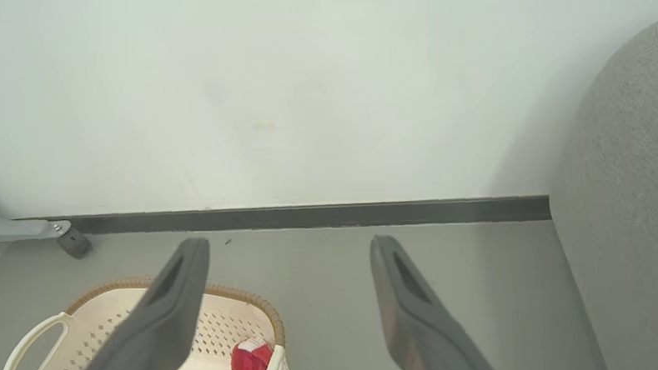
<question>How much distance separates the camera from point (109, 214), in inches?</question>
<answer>30.7in.</answer>
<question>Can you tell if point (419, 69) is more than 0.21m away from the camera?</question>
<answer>Yes.</answer>
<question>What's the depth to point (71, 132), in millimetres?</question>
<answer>657mm.</answer>
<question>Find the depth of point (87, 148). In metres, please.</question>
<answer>0.676m.</answer>
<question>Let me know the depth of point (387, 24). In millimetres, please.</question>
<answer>489mm.</answer>
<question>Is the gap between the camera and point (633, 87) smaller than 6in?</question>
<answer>No.</answer>
